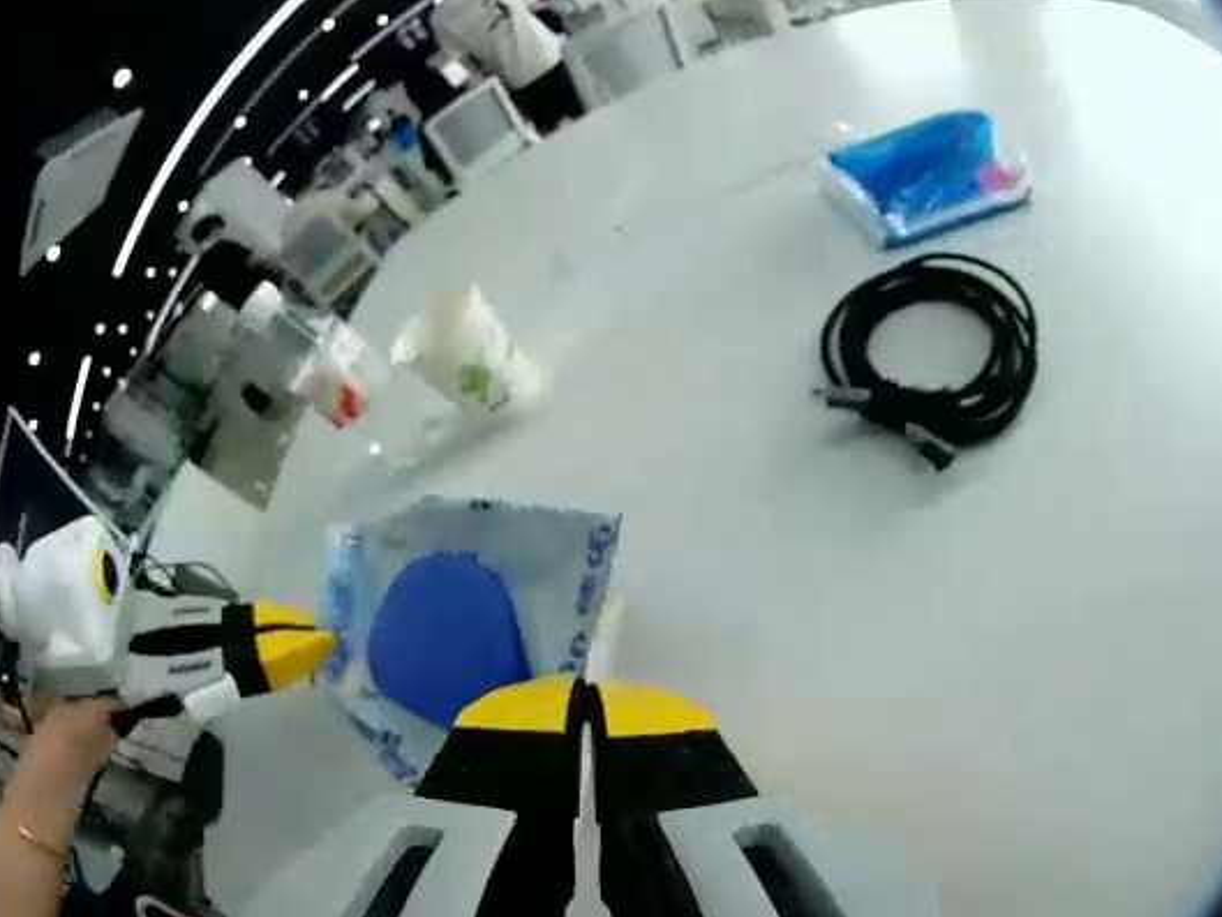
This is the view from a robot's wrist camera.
[request] Which word wrongly describes where the blue tissue pack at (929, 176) is relative to the paper cup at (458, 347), left or right?
A) right
B) left
[reply] B
[request] Suppose the robot is aiming for the blue tissue pack but is positioned above the paper cup by mistake. To fix this, should it move right or left?
A) left
B) right
[reply] B
